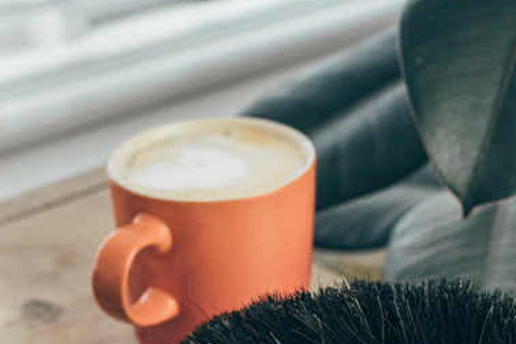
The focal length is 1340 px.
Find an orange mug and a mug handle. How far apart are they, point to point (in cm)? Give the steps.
Orange mug: pixel (204, 224), depth ~ 54.0 cm
Mug handle: pixel (120, 272), depth ~ 52.9 cm
Offset across the image ~ 3.7 cm
Depth offset = 54.0 - 52.9 = 1.1 cm
Total distance = sqrt(offset across the image**2 + depth offset**2) = sqrt(3.7**2 + 1.1**2) = 3.9 cm
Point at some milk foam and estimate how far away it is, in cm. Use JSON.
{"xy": [212, 163], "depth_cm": 57.9}
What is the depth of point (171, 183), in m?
0.562
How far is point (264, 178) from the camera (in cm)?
56.7
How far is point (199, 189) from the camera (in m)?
0.555
